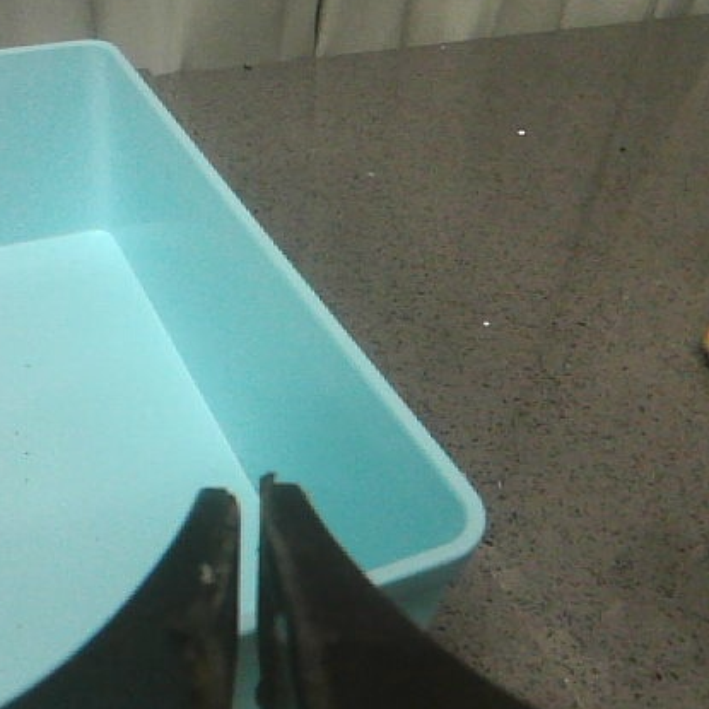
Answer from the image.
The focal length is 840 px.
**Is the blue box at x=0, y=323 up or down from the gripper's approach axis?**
Shift down.

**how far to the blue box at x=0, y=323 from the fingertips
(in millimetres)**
About 296 millimeters from the blue box.

